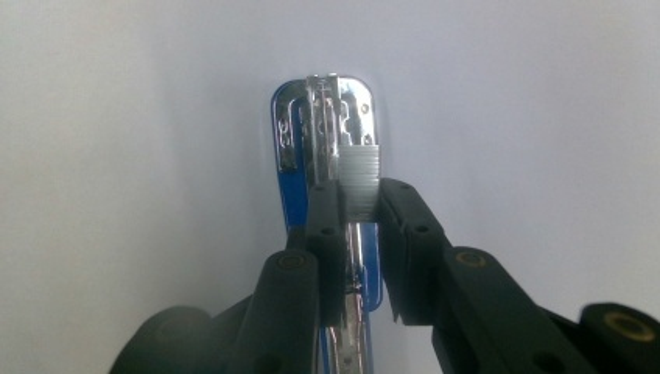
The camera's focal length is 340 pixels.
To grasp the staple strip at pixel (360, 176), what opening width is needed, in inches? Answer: 0.5 in, roughly.
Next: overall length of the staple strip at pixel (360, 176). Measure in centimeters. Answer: That's around 2.4 cm.
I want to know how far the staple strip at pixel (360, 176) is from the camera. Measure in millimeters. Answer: The staple strip at pixel (360, 176) sits about 105 mm away.
